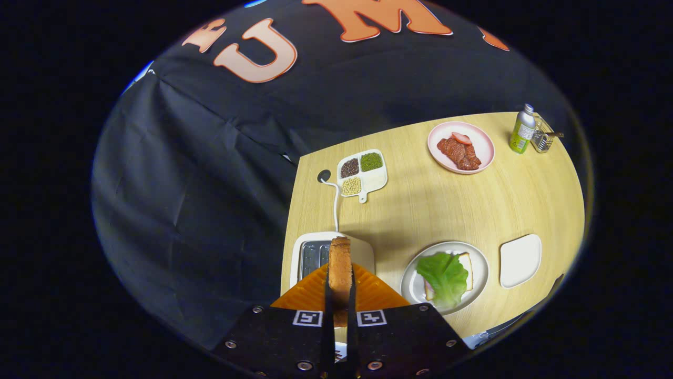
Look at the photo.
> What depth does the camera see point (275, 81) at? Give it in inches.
19 in
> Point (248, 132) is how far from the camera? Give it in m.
0.76 m
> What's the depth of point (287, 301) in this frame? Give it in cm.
8 cm
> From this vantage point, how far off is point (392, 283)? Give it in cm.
35 cm
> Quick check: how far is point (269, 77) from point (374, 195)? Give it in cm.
64 cm
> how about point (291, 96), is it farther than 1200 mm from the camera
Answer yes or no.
no
